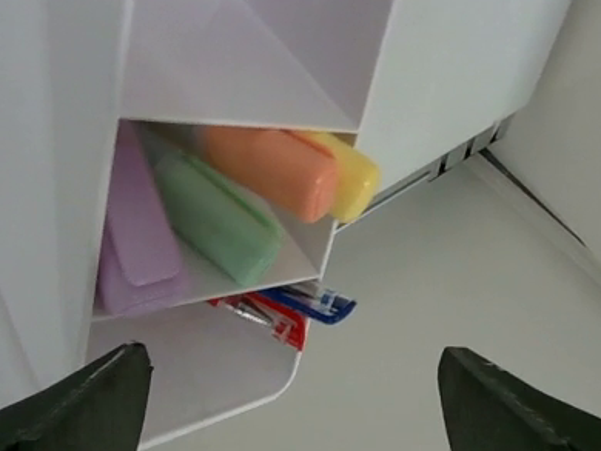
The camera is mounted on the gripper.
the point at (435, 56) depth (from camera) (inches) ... 14.7
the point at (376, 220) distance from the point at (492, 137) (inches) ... 5.2
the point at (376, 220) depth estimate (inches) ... 23.3
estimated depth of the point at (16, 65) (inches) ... 6.9
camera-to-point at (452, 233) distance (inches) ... 22.9
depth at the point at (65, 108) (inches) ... 6.1
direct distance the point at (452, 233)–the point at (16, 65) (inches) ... 18.4
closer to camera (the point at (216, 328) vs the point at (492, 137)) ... point at (216, 328)
